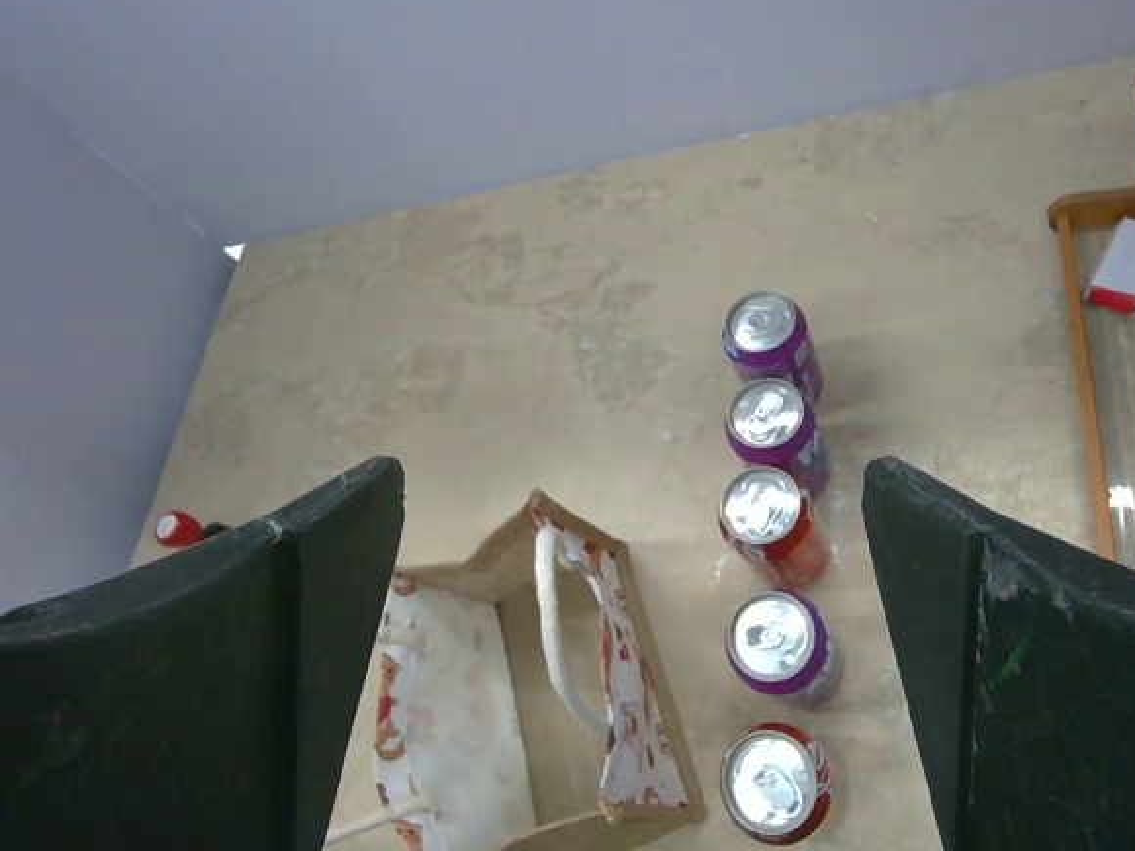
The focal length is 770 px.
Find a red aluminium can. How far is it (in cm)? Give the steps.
Location: (768, 519)
Edges: (745, 559), (808, 495)
Apparent size = √((808 - 745)² + (559 - 495)²) = 90 px
Physical size ≈ 6.0 cm
Depth = focal length · physical size / apparent size = 770 · 6.0 / 90 = 51.3 cm
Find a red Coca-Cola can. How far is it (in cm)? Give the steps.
Location: (779, 781)
Edges: (735, 819), (822, 750)
Apparent size = √((822 - 735)² + (819 - 750)²) = 111 px
Physical size ≈ 6.4 cm
Depth = focal length · physical size / apparent size = 770 · 6.4 / 111 = 44.4 cm
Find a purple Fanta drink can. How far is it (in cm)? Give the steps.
Location: (771, 419)
Edges: (768, 464), (802, 396)
Apparent size = √((802 - 768)² + (464 - 396)²) = 76 px
Physical size ≈ 5.3 cm
Depth = focal length · physical size / apparent size = 770 · 5.3 / 76 = 53.7 cm
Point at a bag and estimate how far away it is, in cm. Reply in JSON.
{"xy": [494, 640], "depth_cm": 63.7}
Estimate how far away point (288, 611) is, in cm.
10.1
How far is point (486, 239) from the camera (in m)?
0.885
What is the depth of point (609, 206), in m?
0.843
